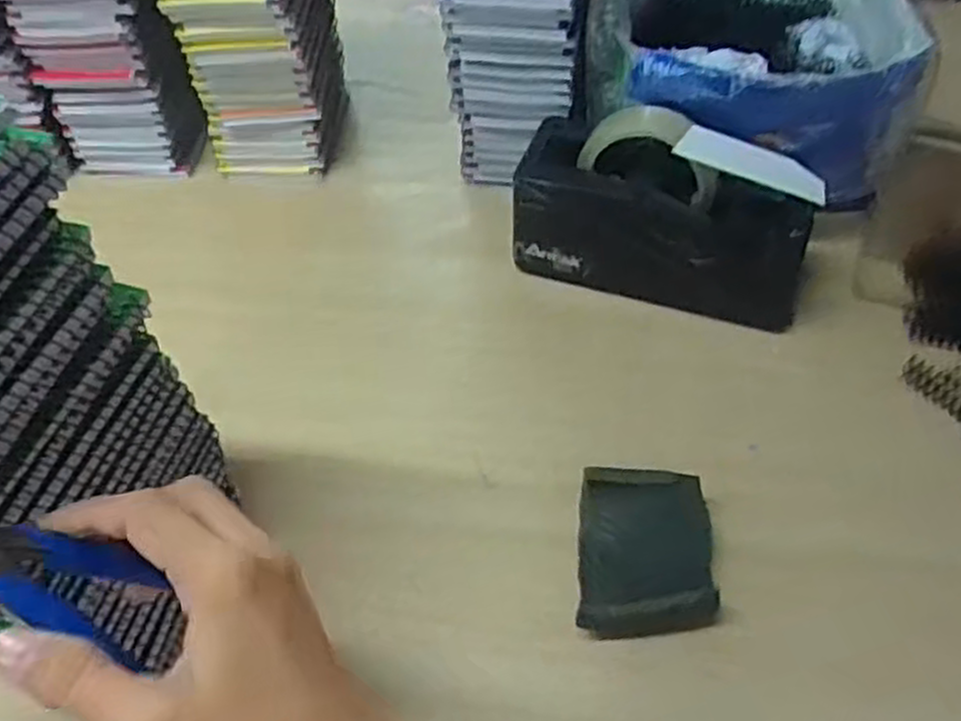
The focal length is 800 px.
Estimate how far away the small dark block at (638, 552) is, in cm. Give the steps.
Edge pixels: (645, 469), (645, 636)
Physical size ≈ 9.2 cm
Apparent size = 636 − 469 = 167 px
Distance = focal length × physical size / apparent size = 800 × 9.2 / 167 = 44.1 cm
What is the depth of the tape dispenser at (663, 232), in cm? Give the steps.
Edge pixels: (513, 188), (804, 258)
Physical size ≈ 20.3 cm
Apparent size = √((804 − 513)² + (258 − 188)²) = 299 px
Distance = focal length × physical size / apparent size = 800 × 20.3 / 299 = 54.3 cm
